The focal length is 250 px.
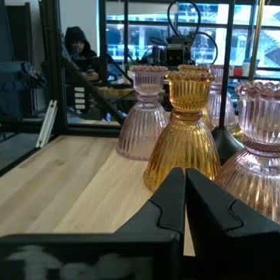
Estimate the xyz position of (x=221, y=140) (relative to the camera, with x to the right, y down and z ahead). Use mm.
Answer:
(85, 0, 256)

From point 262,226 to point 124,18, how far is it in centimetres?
426.9

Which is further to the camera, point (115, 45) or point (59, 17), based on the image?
point (115, 45)

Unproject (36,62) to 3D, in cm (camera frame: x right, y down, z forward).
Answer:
(-145.6, -110.4, 374.7)

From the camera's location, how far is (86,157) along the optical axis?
0.64 metres

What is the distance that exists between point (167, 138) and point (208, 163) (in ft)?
0.12

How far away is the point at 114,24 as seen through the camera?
3.96 meters

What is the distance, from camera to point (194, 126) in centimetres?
19.4

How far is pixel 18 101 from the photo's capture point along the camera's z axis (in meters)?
3.81

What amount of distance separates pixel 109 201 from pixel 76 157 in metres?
0.47

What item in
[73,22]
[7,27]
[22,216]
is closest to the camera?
[22,216]

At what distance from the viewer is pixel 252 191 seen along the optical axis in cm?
12.8

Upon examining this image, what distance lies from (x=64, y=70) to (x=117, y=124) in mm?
225

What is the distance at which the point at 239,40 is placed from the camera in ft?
13.44

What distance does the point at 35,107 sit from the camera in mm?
4222

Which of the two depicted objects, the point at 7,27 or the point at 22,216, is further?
the point at 7,27

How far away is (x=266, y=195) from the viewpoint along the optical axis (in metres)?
0.12
